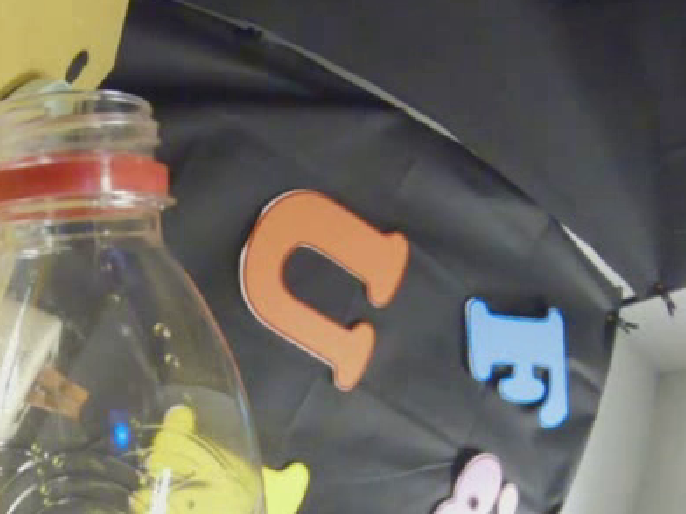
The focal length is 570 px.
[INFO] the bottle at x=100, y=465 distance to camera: 7.5 centimeters
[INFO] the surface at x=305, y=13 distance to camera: 101.3 centimeters
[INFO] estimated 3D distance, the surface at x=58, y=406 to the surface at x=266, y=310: 85.6 centimeters
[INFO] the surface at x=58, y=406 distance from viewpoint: 7.6 centimeters
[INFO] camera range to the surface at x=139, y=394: 8.1 centimeters
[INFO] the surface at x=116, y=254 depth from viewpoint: 9.0 centimeters
